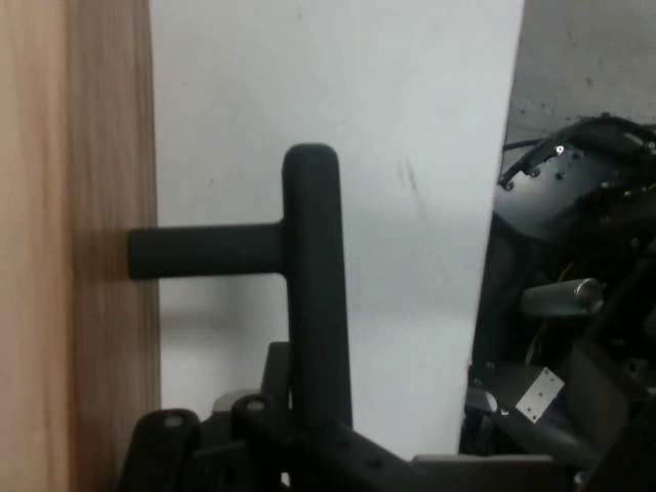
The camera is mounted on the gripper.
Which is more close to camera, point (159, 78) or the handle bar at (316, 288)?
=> The handle bar at (316, 288)
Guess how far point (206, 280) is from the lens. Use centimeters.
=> 23.5 centimeters
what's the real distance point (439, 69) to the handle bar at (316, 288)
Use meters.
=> 0.157 meters
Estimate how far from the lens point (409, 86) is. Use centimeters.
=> 25.1 centimeters
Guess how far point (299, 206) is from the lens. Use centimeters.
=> 12.9 centimeters
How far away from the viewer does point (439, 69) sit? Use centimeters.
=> 25.3 centimeters
